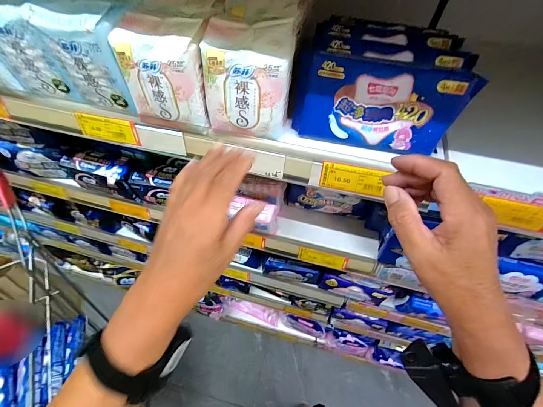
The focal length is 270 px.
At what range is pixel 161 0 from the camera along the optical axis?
33.0 centimetres

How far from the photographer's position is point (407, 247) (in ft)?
0.76

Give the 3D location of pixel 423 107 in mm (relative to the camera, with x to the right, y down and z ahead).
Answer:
(168, -106, 301)

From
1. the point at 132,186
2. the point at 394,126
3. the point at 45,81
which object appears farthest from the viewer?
the point at 132,186

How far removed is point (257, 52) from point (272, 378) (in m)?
1.27

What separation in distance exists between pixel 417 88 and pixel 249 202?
0.32m

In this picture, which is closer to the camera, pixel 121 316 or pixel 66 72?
pixel 121 316

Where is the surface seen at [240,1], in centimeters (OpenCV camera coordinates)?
(-3.9, -25.2, 34.0)

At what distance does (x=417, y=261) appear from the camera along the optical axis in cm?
22.7

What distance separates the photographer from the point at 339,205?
544 mm

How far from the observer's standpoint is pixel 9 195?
577 mm

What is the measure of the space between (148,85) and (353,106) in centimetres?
24.0

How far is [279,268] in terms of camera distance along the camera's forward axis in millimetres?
688

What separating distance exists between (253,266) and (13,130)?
59.5 centimetres

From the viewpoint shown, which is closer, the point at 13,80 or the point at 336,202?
the point at 13,80

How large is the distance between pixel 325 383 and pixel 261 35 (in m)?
1.40

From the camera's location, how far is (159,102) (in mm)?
334

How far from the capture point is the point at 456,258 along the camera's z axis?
211mm

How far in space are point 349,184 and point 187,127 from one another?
227 mm

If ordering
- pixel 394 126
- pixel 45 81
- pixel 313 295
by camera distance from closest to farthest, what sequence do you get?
pixel 394 126 < pixel 45 81 < pixel 313 295

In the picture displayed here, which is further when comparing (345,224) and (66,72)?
(345,224)

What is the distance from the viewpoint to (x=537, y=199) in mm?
299

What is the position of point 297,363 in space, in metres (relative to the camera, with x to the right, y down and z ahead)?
(0.118, 0.721, 1.227)
